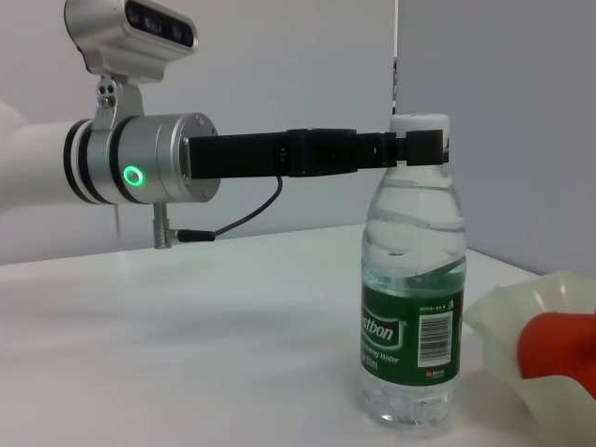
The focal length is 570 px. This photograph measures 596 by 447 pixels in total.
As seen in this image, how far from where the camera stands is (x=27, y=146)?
360mm

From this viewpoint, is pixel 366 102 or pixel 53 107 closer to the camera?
pixel 53 107

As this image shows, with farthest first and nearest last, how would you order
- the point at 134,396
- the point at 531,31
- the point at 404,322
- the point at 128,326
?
the point at 531,31
the point at 128,326
the point at 134,396
the point at 404,322

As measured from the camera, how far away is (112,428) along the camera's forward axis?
0.34m

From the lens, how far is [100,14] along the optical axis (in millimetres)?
321

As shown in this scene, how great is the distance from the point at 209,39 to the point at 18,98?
23.7cm

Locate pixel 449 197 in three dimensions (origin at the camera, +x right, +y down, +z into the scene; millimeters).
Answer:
(81, -14, 303)

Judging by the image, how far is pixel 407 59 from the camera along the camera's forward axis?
78.7 cm

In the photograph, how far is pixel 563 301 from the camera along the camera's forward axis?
42.5 cm

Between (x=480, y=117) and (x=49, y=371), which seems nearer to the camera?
(x=49, y=371)

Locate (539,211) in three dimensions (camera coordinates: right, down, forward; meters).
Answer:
(0.255, -0.012, 0.603)

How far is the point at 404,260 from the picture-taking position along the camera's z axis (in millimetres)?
302

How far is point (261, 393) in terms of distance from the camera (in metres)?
0.38

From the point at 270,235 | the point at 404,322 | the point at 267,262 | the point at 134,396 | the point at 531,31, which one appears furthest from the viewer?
the point at 270,235

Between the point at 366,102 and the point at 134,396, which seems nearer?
the point at 134,396

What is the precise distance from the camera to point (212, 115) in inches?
29.57

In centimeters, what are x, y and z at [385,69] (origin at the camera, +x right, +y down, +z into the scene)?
(12.4, -22.0, 81.2)

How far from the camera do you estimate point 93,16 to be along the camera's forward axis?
1.058ft

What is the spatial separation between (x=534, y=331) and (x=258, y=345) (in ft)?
0.68

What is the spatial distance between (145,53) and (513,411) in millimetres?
315

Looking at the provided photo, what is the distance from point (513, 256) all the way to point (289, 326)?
0.987 ft

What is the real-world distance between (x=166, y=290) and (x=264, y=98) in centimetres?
31.3

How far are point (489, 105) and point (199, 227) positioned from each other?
40.3 cm
